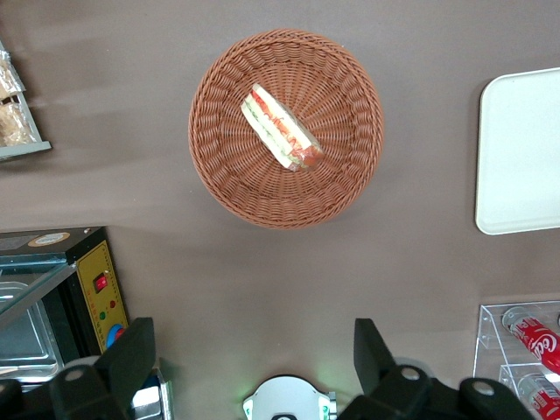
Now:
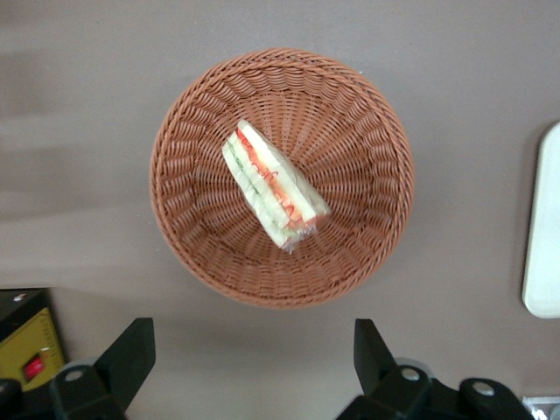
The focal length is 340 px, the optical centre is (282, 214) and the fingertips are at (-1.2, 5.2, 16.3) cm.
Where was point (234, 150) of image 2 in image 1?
[251, 106]
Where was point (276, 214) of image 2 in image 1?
[283, 146]
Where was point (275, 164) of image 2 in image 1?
[281, 113]
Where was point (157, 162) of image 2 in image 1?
[194, 116]
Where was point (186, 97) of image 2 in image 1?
[215, 67]
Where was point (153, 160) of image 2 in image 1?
[191, 115]
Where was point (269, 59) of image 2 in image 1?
[274, 37]
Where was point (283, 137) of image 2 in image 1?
[286, 97]
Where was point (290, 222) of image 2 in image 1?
[293, 150]
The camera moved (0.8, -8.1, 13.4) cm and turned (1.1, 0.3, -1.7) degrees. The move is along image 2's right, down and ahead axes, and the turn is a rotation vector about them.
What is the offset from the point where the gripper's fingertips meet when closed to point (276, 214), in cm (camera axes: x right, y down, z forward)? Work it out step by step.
Same point in image 1: (283, 146)
Lens distortion: small
Without the rotation = (283, 146) rotated by (-1.1, -0.3, 1.7) degrees = (283, 153)
Disparity in y = 153 - 214 = -61 px
Pixels from centre = 153 - 214 = -61 px
Depth = (focal length * move down - pixels from centre * move ahead) / disparity = (340 * (-8.1) - (-61) * 13.4) / (-61) = (-2754 - (-817.4)) / (-61) = -1936.6 / (-61) = 31.7 cm
Right of the camera = (x - centre x) * depth / focal length = (276 - 282) * 31.7 / 340 = -0.6 cm
Down from the camera = (y - centre y) * depth / focal length = (214 - 214) * 31.7 / 340 = 0.0 cm
Offset = (right, down, depth) - fingertips = (-0.6, 0.0, 31.7) - (-1.2, 5.2, 16.3) = (0.6, -5.2, 15.4) cm
Between the fingers? no
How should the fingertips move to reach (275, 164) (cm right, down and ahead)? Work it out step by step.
Same point in image 1: (281, 113)
Lens distortion: small
Without the rotation = (281, 113) rotated by (-1.1, -0.3, 1.7) degrees = (282, 120)
Disparity in y = 120 - 164 = -44 px
Pixels from centre = 120 - 214 = -94 px
Depth = (focal length * move down - pixels from centre * move ahead) / disparity = (340 * (-8.1) - (-94) * 13.4) / (-44) = (-2754 - (-1259.6)) / (-44) = -1494.4 / (-44) = 34.0 cm
Right of the camera = (x - centre x) * depth / focal length = (275 - 282) * 34.0 / 340 = -0.7 cm
Down from the camera = (y - centre y) * depth / focal length = (164 - 214) * 34.0 / 340 = -5.0 cm
Offset = (right, down, depth) - fingertips = (-0.7, -5.0, 34.0) - (-1.2, 5.2, 16.3) = (0.5, -10.2, 17.7) cm
Between the fingers? no
